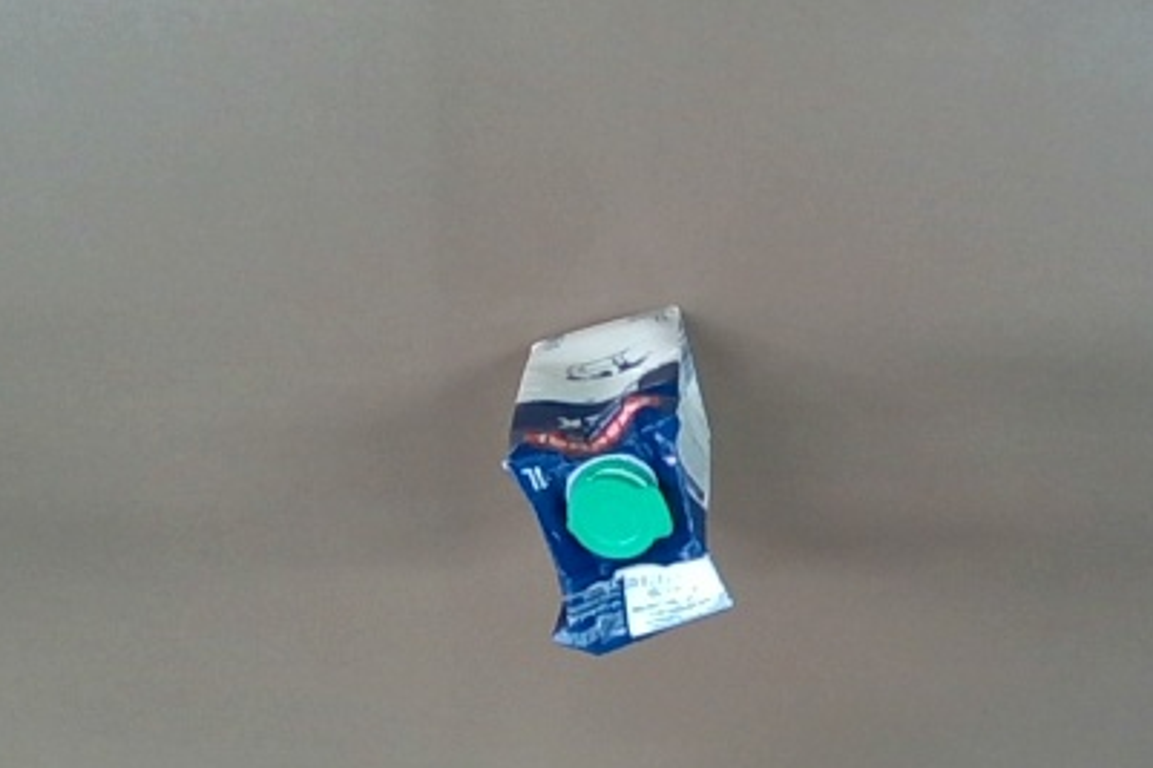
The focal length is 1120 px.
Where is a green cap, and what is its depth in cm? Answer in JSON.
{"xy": [616, 513], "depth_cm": 36.3}
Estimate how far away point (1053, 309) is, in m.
0.547
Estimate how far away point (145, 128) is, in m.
0.510
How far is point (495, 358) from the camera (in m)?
0.548
